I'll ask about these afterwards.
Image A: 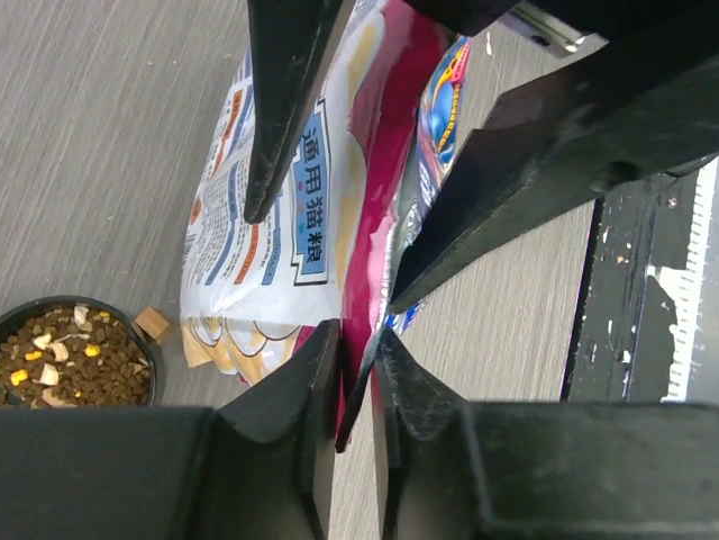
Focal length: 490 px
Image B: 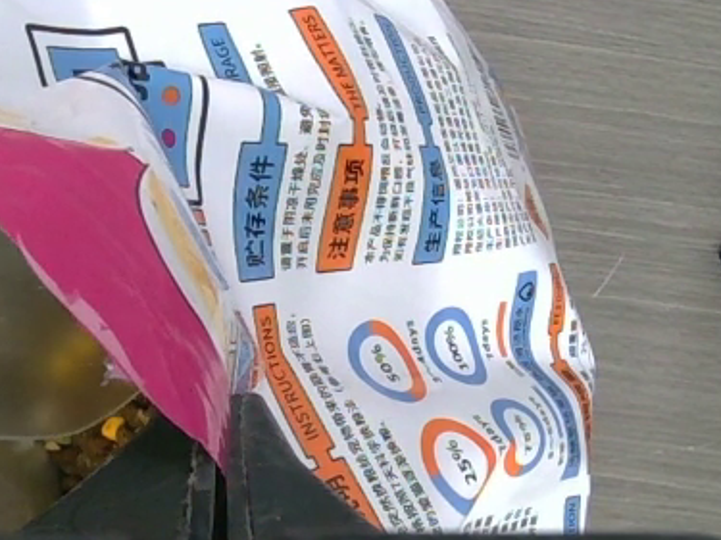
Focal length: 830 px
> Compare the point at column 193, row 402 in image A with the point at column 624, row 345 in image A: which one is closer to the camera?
the point at column 193, row 402 in image A
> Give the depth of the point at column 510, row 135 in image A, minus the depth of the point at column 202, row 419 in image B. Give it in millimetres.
25 millimeters
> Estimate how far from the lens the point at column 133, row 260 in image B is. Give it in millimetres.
116 millimeters
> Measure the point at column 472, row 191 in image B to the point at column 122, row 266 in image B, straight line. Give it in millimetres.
139 millimeters
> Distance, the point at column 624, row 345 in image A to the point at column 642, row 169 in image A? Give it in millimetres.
447 millimeters
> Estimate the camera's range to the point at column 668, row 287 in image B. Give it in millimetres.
454 millimeters
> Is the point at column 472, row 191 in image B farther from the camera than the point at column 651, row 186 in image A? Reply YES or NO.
NO
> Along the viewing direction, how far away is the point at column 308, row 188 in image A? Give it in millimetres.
182 millimeters
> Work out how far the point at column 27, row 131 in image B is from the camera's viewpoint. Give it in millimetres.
123 millimeters
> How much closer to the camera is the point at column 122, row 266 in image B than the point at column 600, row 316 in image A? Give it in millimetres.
370 millimeters
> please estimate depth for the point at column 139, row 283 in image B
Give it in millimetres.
113 millimeters
